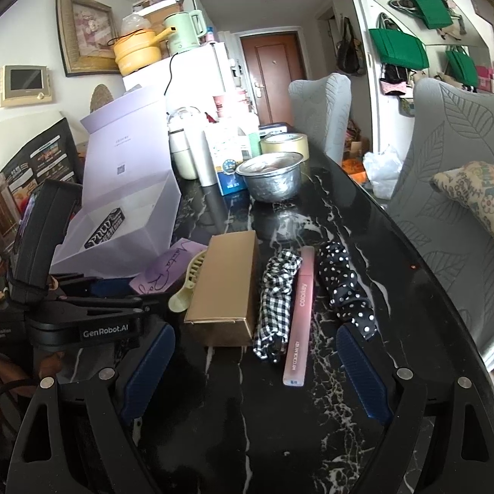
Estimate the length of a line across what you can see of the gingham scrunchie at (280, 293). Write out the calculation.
Actual span: about 2.3 cm
Edge pixels: (259, 302), (291, 307)
Apparent span = sqrt((291 - 259)^2 + (307 - 302)^2) = 32 px
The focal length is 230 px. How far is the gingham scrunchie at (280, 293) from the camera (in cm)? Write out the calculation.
Distance from the camera = focal length * actual span / apparent span = 230 * 2.3 / 32 = 16.5 cm
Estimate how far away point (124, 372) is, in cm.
7.0
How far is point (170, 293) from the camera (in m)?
0.212
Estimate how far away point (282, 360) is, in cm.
15.6
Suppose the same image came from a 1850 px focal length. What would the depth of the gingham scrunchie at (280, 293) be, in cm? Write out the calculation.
Distance from the camera = focal length * actual span / apparent span = 1850 * 2.3 / 32 = 133.0 cm
